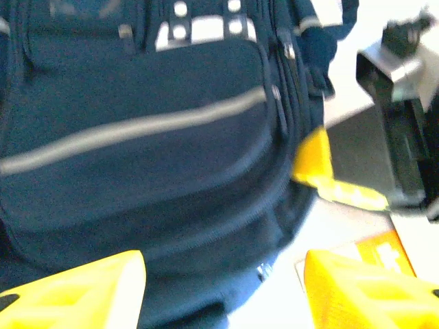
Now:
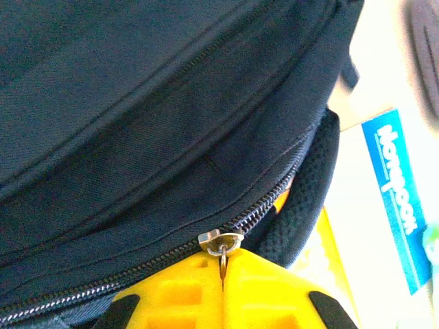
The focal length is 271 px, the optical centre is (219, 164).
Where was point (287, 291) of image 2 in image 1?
on the gripper
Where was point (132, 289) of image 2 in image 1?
on the gripper
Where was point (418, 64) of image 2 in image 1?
out of view
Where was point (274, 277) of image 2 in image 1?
on the gripper
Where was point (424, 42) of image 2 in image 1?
out of view
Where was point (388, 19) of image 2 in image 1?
out of view
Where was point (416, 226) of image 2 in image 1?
out of view
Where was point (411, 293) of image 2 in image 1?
out of view
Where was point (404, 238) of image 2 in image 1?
out of view
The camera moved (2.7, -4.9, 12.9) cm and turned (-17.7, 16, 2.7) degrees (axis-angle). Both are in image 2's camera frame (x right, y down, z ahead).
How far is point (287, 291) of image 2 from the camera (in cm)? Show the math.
Same point in image 1: it moves with the camera, so can't triangulate
Estimated depth ~ 6.6 cm
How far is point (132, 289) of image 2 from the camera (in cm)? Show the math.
Same point in image 1: it moves with the camera, so can't triangulate
Estimated depth ~ 6.6 cm
